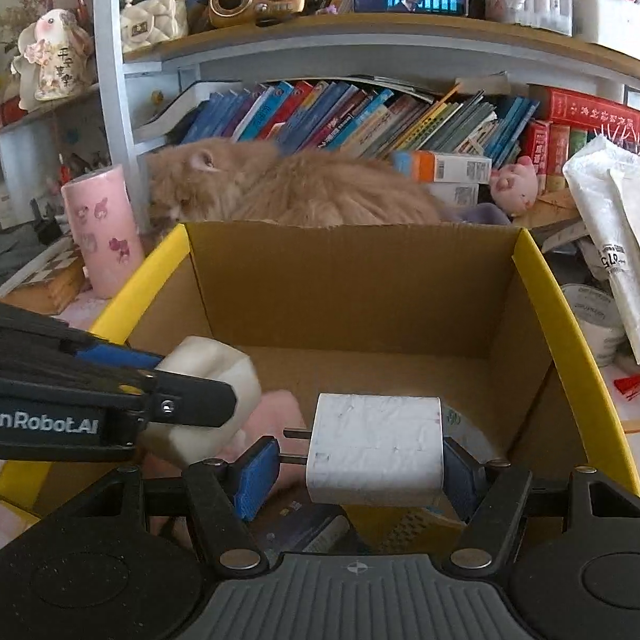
Viewed from the camera, which direction does the block near (246, 379) move if it trades places with the white plug adapter: right or left?
Right.
If the pink cylinder near (101, 232) is ranked as more distant from the camera than the white plug adapter, is that ranking correct or wrong?
Correct.
Printed on a clear overhead transparency and flipped over, which side of the block near (246, 379) would the white plug adapter show up on, left or right?
Left.
After turning the picture upside down, would the block near (246, 379) end up nearer the bottom edge than the pink cylinder near (101, 232)?
No.
If one sentence says the pink cylinder near (101, 232) is not left of centre and another says the pink cylinder near (101, 232) is not right of centre, which sentence is wrong, the second or the first?
The first.
In OpenGL-style texture coordinates with v = 0 at the bottom of the image, which has the greater v, the white plug adapter or the pink cylinder near (101, 232)?
The pink cylinder.
